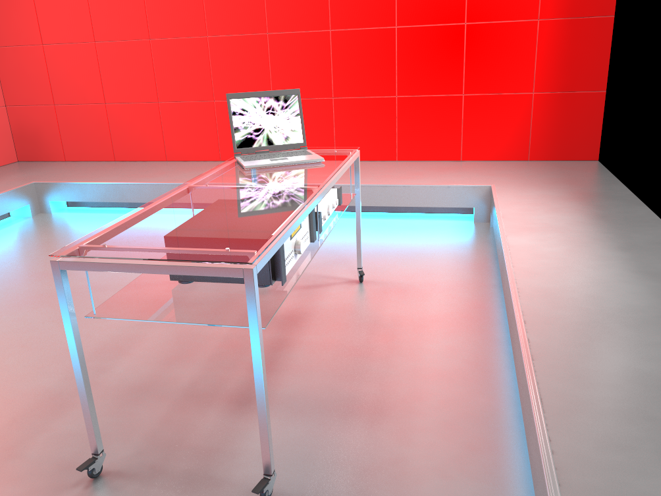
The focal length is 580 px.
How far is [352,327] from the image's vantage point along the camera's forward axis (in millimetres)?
2536

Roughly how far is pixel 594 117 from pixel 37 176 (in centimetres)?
432

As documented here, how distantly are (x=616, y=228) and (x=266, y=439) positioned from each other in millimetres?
2126

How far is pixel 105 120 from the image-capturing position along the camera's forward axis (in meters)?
5.06

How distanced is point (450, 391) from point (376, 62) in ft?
10.0

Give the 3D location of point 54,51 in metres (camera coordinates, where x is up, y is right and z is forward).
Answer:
(1.67, -2.34, 4.94)

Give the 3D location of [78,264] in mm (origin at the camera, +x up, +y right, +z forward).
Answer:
(-42, -641, 1480)

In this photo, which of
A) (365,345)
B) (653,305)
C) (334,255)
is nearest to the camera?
(653,305)

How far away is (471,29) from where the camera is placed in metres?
4.22

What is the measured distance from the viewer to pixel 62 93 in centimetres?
506

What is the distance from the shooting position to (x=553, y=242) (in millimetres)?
2705

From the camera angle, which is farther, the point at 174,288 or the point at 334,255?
the point at 334,255

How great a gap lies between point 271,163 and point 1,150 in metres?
3.90

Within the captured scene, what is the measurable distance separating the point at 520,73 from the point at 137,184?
2.91 metres

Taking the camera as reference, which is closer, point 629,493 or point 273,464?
point 629,493

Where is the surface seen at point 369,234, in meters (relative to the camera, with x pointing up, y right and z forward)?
(0.09, 0.25, 3.73)

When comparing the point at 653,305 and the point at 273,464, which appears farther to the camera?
the point at 653,305

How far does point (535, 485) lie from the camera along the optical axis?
1433mm

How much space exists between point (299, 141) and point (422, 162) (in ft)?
6.82

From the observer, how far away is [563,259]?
2497 millimetres

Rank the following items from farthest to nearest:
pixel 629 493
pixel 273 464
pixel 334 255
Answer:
pixel 334 255 > pixel 273 464 > pixel 629 493

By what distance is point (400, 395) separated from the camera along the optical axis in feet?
6.68

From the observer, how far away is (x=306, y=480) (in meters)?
1.66
